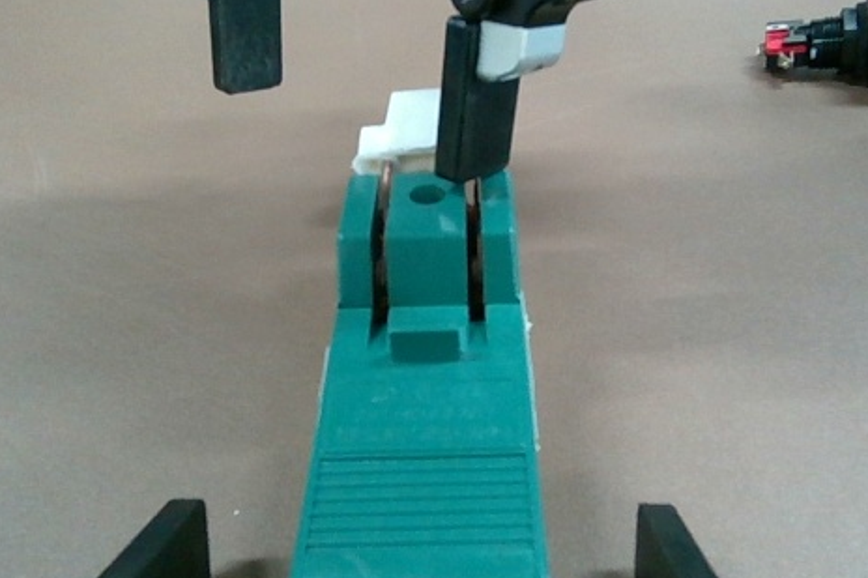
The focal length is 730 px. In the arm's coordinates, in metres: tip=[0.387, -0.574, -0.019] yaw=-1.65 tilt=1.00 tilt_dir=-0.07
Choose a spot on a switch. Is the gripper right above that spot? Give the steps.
Switch: pixel (425, 433)
Going straight down, the gripper lands at: (420, 544)
Error right in the image ≈ 0.004 m
Error up in the image ≈ -0.003 m
Image right, in the arm's axes = (cos(yaw), sin(yaw)) = (cos(-1.65), sin(-1.65)) = (-0.079, -0.997)
Image up, in the arm's axes = (-sin(yaw), cos(yaw)) = (0.997, -0.079)
Move = error right × image right + error up × image up = 0.004 × (-0.079, -0.997) + (-0.003) × (0.997, -0.079) = (-0.003, -0.004) m
Goal = tip + move = (0.387, -0.574) + (-0.003, -0.004) = (0.384, -0.578) m
Distance to move = √((-0.003)² + (-0.004)²) = 0.005 m
Lined up (within 0.02 m)? 0.005 < 0.02, so yes
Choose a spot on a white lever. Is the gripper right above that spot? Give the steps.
White lever: pixel (406, 122)
Going straight down, the gripper lands at: (420, 544)
Error right in the image ≈ -0.003 m
Error up in the image ≈ 0.086 m
Image right, in the arm's axes = (cos(yaw), sin(yaw)) = (cos(-1.65), sin(-1.65)) = (-0.079, -0.997)
Image up, in the arm's axes = (-sin(yaw), cos(yaw)) = (0.997, -0.079)
Move = error right × image right + error up × image up = -0.003 × (-0.079, -0.997) + 0.086 × (0.997, -0.079) = (0.086, -0.004) m
Goal = tip + move = (0.387, -0.574) + (0.086, -0.004) = (0.473, -0.578) m
Distance to move = √(0.086² + (-0.004)²) = 0.086 m
Lined up (within 0.02 m)? 0.086 ≥ 0.02, so no
